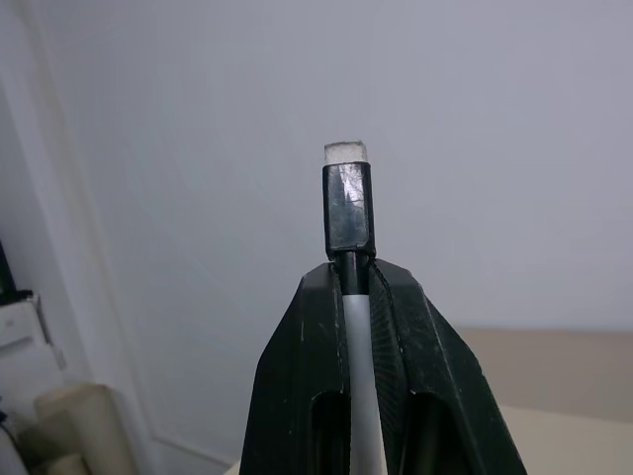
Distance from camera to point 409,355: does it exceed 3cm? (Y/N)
Y

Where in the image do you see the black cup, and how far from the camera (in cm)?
I don't see any black cup in this image.

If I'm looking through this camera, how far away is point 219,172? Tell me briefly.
From the viewpoint of this photo, point 219,172 is 80.0cm away.

